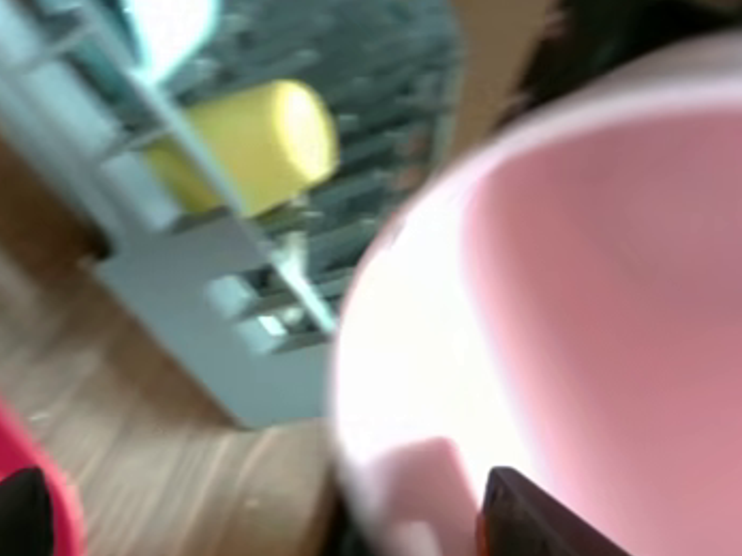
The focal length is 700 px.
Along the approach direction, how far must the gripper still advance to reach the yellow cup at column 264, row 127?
Around 26 cm forward.

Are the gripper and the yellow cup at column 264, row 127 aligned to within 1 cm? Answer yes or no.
no

